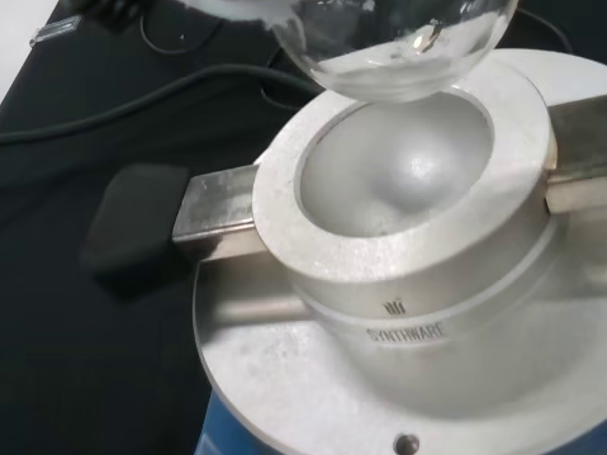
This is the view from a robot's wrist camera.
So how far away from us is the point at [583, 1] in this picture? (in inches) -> 15.5 inches
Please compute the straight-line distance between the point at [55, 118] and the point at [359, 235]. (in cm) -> 38.9 centimeters
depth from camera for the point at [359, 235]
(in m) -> 0.201 meters
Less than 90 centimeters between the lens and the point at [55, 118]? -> Yes
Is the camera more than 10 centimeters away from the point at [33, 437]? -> Yes
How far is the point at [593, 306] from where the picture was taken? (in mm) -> 178 millimeters
